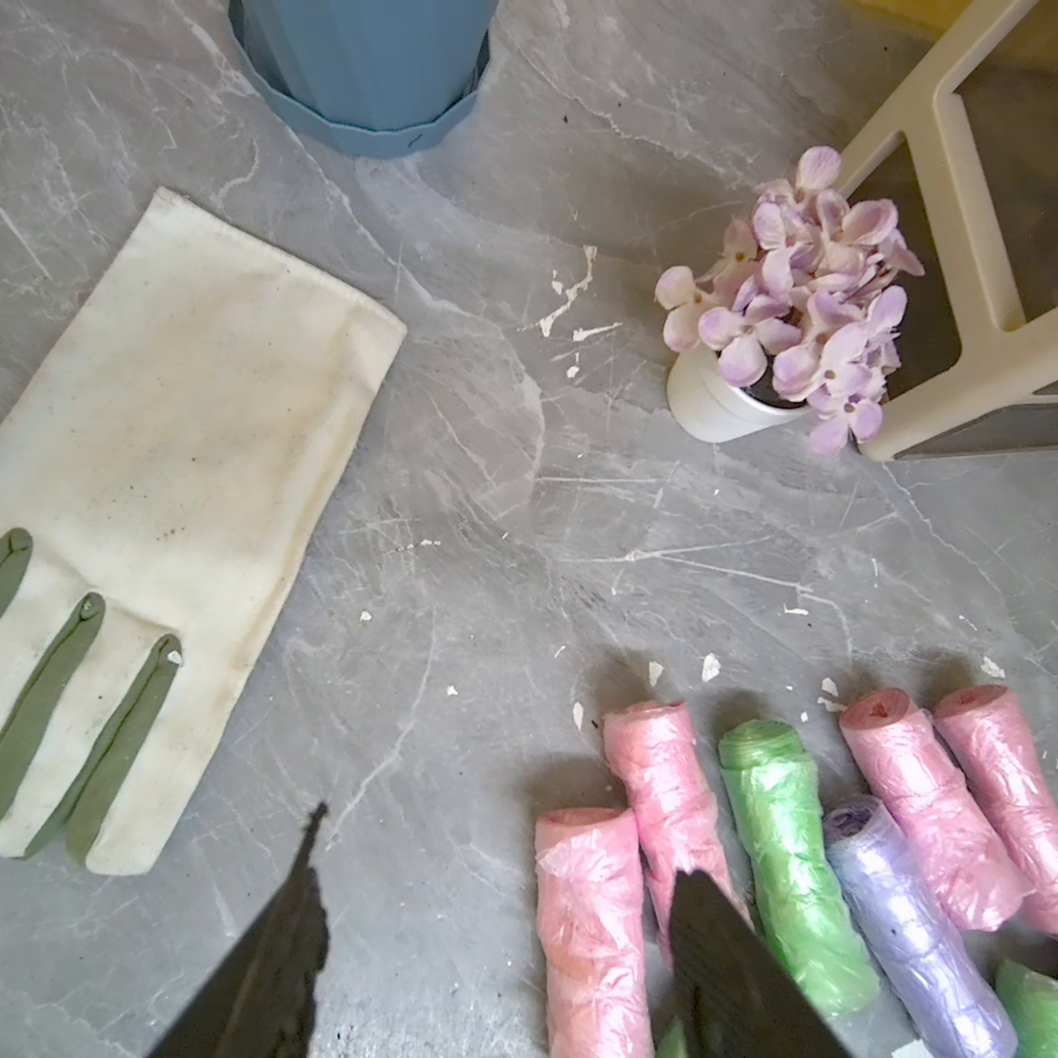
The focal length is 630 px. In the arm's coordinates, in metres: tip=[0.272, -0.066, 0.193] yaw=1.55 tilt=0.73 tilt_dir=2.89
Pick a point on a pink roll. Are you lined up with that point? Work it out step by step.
Pink roll: at (594, 960)
Spot straight below the gripper: (402, 781)
Offset right in the picture ≈ 0.072 m
Offset up in the picture ≈ -0.060 m
Picture right, in the arm's axes = (cos(yaw), sin(yaw)) = (cos(1.55), sin(1.55)) = (0.021, 1.000)
Picture up, in the arm's axes = (-sin(yaw), cos(yaw)) = (-1.000, 0.021)
Move = offset right × picture right + offset up × picture up = 0.072 × (0.021, 1.000) + (-0.060) × (-1.000, 0.021) = (0.062, 0.071) m
New position = tip + move = (0.272, -0.066) + (0.062, 0.071) = (0.334, 0.005) m
Length of the move = √(0.062² + 0.071²) = 0.094 m
Lined up (within 0.02 m)? 0.094 ≥ 0.02, so no
